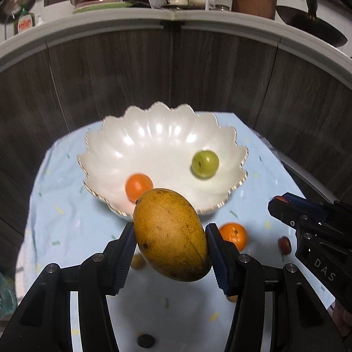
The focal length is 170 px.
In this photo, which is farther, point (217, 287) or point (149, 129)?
point (149, 129)

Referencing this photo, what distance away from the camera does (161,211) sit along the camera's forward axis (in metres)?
0.104

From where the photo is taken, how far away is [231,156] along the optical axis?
0.945 feet

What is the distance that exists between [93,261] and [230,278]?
0.067m

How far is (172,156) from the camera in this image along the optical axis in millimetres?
332

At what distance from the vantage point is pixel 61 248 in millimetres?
191

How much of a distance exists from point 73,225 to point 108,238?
2.66 inches

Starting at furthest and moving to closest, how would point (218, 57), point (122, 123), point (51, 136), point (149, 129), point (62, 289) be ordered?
point (218, 57), point (51, 136), point (149, 129), point (122, 123), point (62, 289)

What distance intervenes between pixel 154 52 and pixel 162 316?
69.8cm

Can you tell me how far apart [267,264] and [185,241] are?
19.2 cm

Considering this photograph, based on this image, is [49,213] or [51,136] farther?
[51,136]

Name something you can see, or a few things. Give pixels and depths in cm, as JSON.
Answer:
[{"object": "light blue cloth", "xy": [59, 217], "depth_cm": 22.6}, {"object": "yellow mango", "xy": [172, 234], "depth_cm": 9.7}, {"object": "red tomato", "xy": [284, 244], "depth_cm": 20.7}, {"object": "white scalloped bowl", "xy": [108, 151], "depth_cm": 30.3}]

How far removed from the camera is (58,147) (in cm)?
34.0

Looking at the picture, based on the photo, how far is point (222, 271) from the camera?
72mm

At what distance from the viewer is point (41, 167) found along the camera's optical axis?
29.0 cm

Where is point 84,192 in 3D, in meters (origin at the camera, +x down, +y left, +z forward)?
(0.030, 0.165, 0.264)

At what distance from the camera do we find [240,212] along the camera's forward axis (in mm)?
261

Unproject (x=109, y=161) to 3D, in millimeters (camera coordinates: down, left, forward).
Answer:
(-29, 126, 298)
